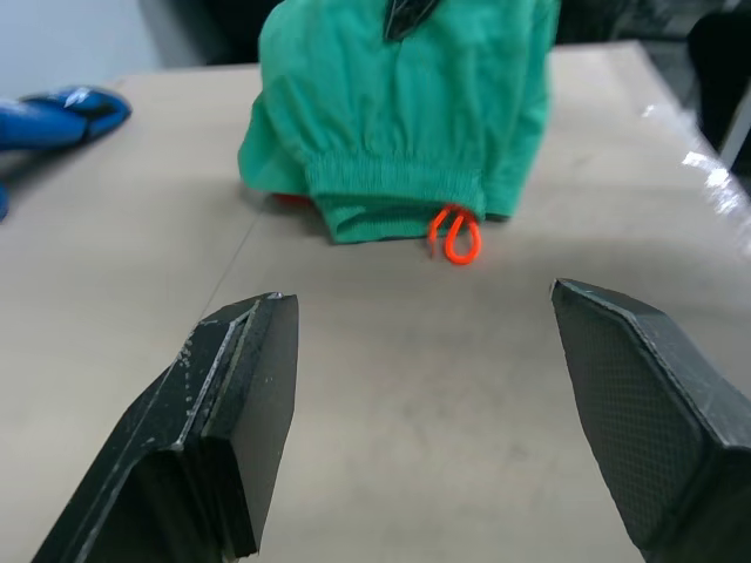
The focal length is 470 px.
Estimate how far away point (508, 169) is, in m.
0.350
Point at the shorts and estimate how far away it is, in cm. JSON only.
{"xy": [400, 104], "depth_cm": 32.6}
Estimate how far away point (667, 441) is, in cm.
6.2
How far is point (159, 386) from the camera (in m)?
0.063
